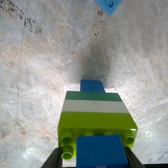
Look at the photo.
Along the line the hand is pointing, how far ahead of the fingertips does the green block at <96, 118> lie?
0.013 meters.
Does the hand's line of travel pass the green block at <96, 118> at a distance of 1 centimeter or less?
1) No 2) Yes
1)
